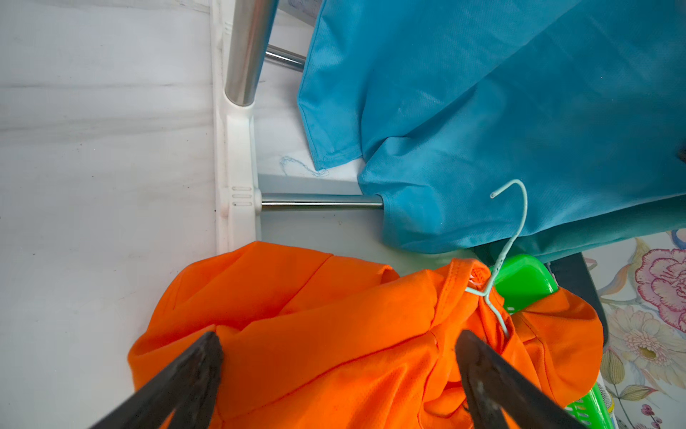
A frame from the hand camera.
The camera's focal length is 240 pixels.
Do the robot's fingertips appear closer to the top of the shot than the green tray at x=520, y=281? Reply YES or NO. NO
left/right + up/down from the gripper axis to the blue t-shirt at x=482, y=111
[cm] 15.3 centimetres to the right / 5.9 centimetres up
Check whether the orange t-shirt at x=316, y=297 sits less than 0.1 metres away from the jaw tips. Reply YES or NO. YES
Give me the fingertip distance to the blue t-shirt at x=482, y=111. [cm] approximately 26.8 centimetres
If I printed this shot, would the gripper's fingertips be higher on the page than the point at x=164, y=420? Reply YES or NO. YES
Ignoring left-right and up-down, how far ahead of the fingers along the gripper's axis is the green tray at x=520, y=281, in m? approximately 0.172 metres
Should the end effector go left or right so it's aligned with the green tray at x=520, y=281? right
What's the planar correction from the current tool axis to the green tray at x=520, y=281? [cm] 23.0 centimetres to the right / 12.8 centimetres down
